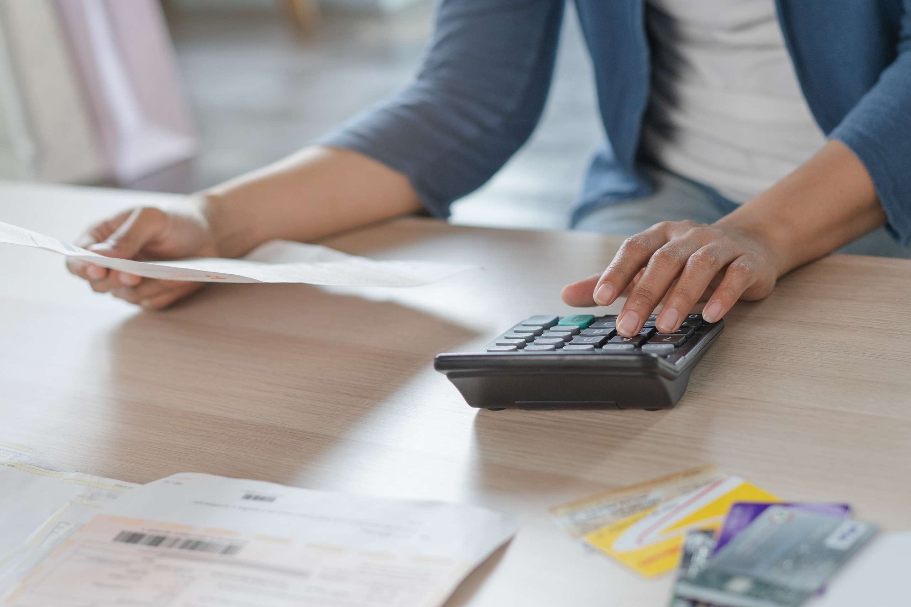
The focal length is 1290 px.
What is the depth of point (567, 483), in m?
0.68
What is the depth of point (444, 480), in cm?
69.1
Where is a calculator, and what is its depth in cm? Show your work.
Pixel: (578, 365)
Edge pixels: (439, 371), (707, 349)
Apparent size = sqrt((707 - 439)**2 + (371 - 349)**2) = 269 px
True size ~ 15.1 cm
Distance from the camera = focal length * true size / apparent size = 1290 * 15.1 / 269 = 72.4 cm
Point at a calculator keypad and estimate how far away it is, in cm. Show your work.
Pixel: (592, 336)
Edge pixels: (486, 347), (703, 333)
Apparent size = sqrt((703 - 486)**2 + (347 - 333)**2) = 217 px
True size ~ 12.7 cm
Distance from the camera = focal length * true size / apparent size = 1290 * 12.7 / 217 = 75.5 cm
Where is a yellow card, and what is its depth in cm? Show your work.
Pixel: (670, 525)
Edge pixels: (609, 554), (756, 487)
Apparent size = sqrt((756 - 609)**2 + (554 - 487)**2) = 162 px
True size ~ 8.0 cm
Distance from the camera = focal length * true size / apparent size = 1290 * 8.0 / 162 = 63.7 cm
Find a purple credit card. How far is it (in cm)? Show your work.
Pixel: (757, 508)
Edge pixels: (724, 523), (848, 505)
Apparent size = sqrt((848 - 724)**2 + (523 - 505)**2) = 125 px
True size ~ 6.1 cm
Distance from the camera = focal length * true size / apparent size = 1290 * 6.1 / 125 = 63.0 cm
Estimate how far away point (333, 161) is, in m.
1.07
